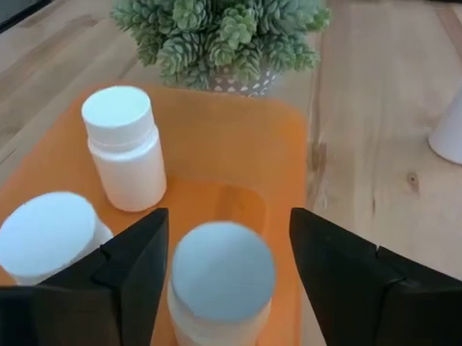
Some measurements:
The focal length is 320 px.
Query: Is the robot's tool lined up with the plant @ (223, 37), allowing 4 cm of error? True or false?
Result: false
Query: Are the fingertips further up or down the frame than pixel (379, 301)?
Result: up
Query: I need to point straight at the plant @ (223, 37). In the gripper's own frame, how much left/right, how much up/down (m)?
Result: 0.001 m to the left / 0.065 m up
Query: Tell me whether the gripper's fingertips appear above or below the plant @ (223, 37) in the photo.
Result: below
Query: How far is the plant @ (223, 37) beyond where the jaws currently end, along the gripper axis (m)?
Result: 0.102 m
